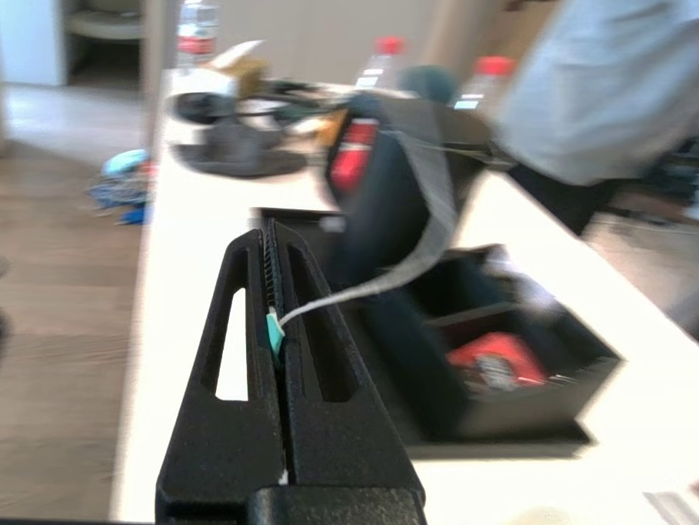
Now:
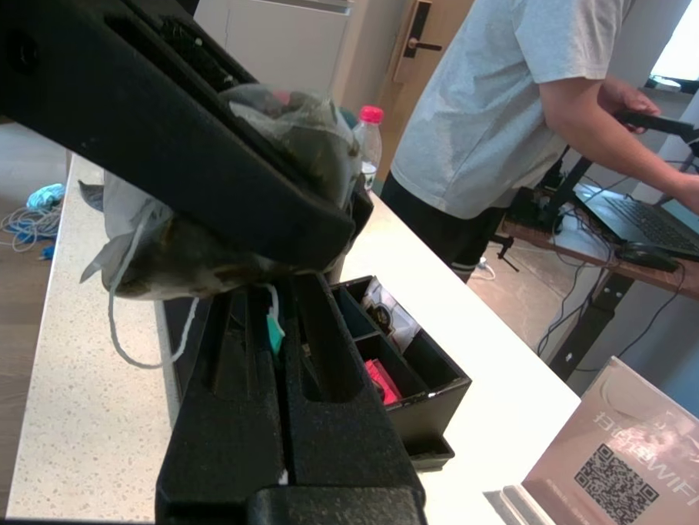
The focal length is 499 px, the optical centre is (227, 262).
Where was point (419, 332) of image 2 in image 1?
[554, 304]
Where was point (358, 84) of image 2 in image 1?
[452, 41]
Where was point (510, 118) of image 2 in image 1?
[650, 69]
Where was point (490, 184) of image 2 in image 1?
[616, 147]
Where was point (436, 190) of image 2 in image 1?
[547, 152]
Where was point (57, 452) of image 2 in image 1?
[164, 409]
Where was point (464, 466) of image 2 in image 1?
[615, 456]
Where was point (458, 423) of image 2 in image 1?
[596, 407]
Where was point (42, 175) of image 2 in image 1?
[120, 142]
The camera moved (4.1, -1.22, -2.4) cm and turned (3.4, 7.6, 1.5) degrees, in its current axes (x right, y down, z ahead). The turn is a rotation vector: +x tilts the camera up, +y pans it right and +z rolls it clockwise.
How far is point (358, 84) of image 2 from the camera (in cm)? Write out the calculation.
Same point in image 1: (452, 41)
Lens distortion: small
Corrected for the turn = (452, 41) rotated by (-3.4, -7.6, -1.5) degrees = (367, 80)
Parallax in x = 367 - 358 = 9 px, too small to triangulate
Depth by eye ~ 242.8 cm
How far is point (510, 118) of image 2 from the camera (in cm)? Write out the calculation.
Same point in image 1: (650, 69)
Lens distortion: small
Corrected for the turn = (650, 69) rotated by (-3.4, -7.6, -1.5) degrees = (536, 109)
Parallax in x = 536 - 510 = 26 px
Pixels from centre = 536 - 227 = 309 px
Depth = (focal length * move right - pixels from centre * move ahead) / parallax = (499 * 4.1 - 309 * (-2.4)) / 26 = (2045.9 - (-741.6)) / 26 = 2787.5 / 26 = 107.2 cm
